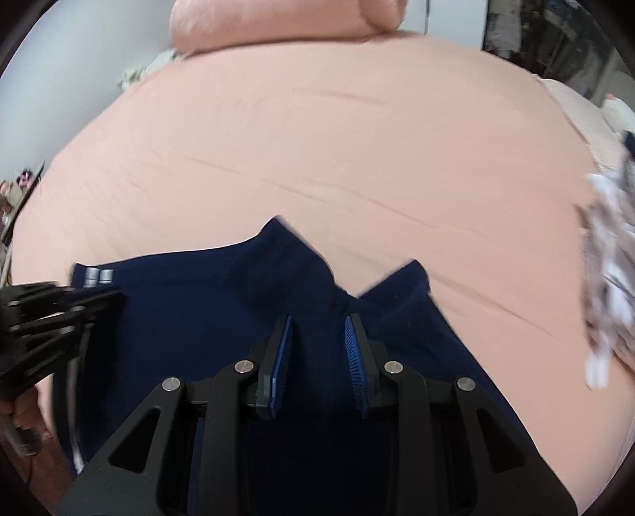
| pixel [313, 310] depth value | 13cm |
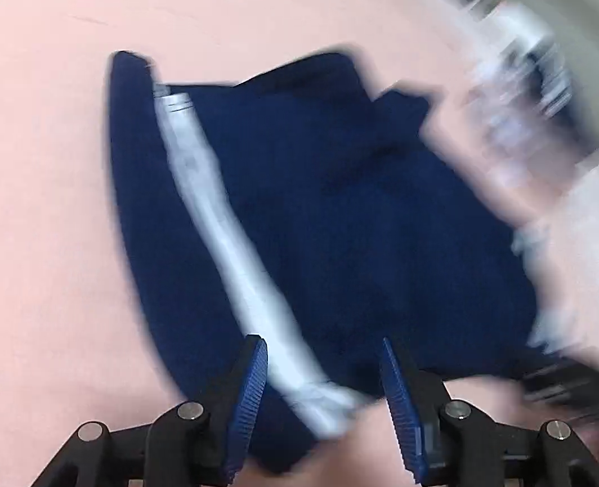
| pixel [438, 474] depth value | 6cm |
